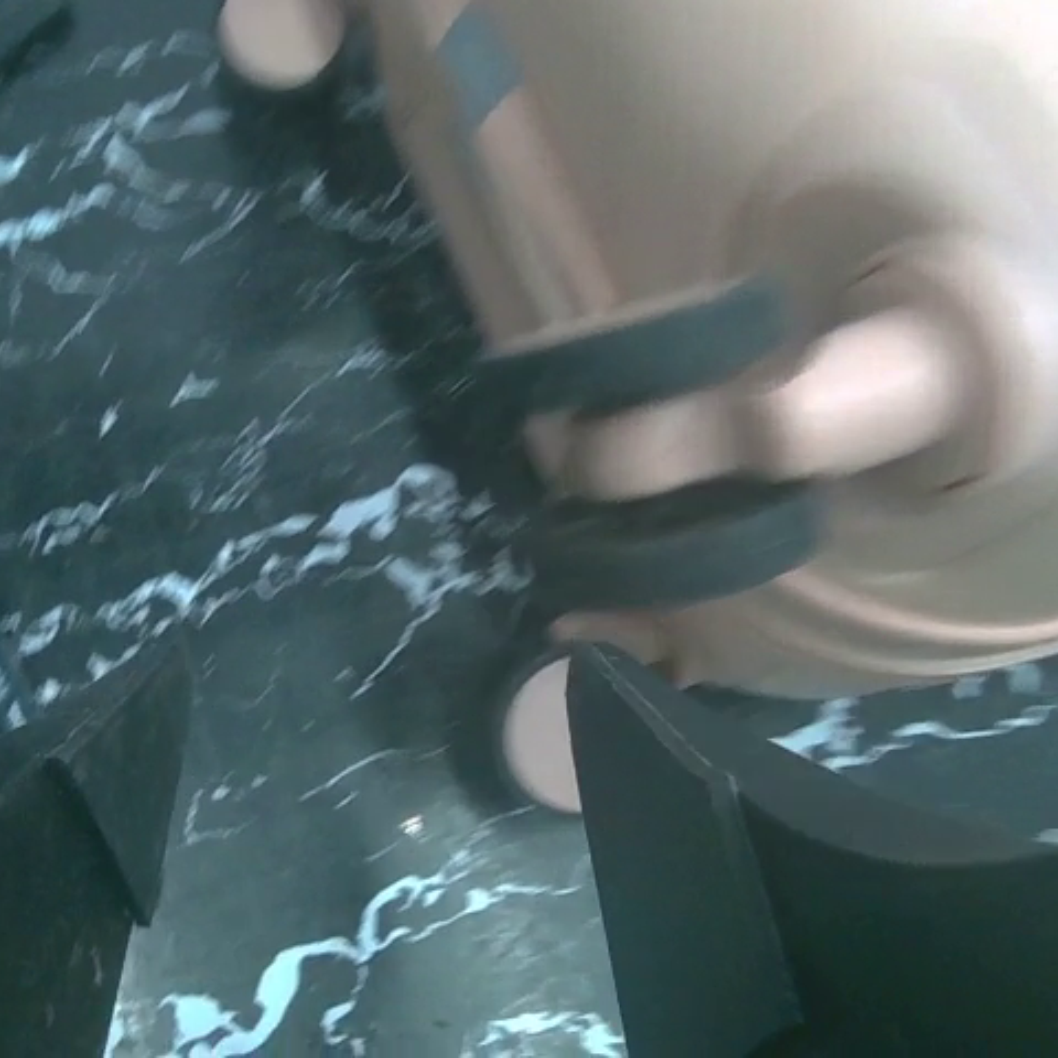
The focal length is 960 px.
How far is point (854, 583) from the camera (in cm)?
20.0
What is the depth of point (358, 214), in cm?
40.5
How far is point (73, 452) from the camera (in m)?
0.36
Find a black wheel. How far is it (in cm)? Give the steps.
Position in the image: (677, 549)
Edge pixels: (534, 564), (816, 527)
Size in the image = sqrt((816 - 534)^2 + (564 - 527)^2) = 284 px
Actual size: about 4.7 cm
Depth = focal length * actual size / size in the image = 960 * 4.7 / 284 = 15.9 cm
